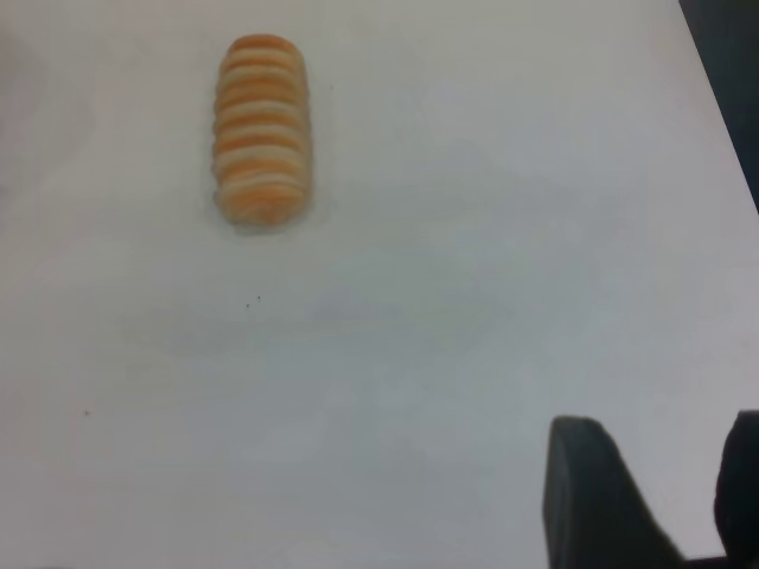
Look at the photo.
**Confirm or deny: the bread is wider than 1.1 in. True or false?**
true

